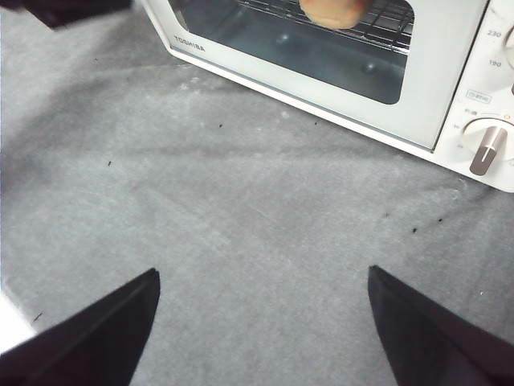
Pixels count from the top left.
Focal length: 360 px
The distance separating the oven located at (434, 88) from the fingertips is 7.0 in.
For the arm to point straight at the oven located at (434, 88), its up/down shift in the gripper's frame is 2.0 in up.
